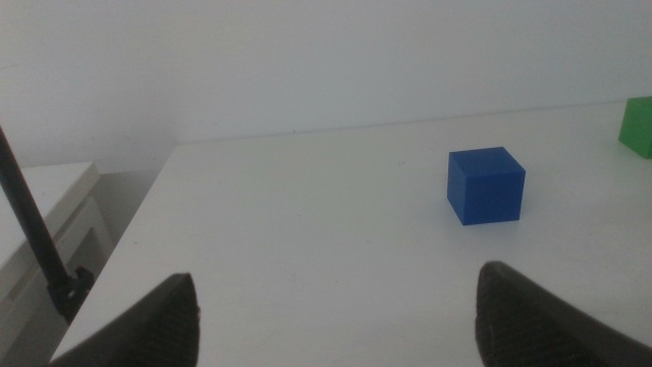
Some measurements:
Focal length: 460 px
Query: Starting at the thin dark rod @ (14, 185) in the picture, which direction, left or right, leads horizontally to the green cube @ (635, 137)? Return JSON.
Result: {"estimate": "right"}
Query: Explaining to a person looking back at the camera: is the green cube @ (635, 137) on their right or left relative to the blue cube @ (485, 171)? Return JSON.
Result: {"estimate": "left"}
Query: Suppose the camera were aimed squarely at the thin dark rod @ (14, 185). Which way, right or left, should it pan to center the blue cube @ (485, 171)? Return JSON.
Result: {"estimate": "right"}
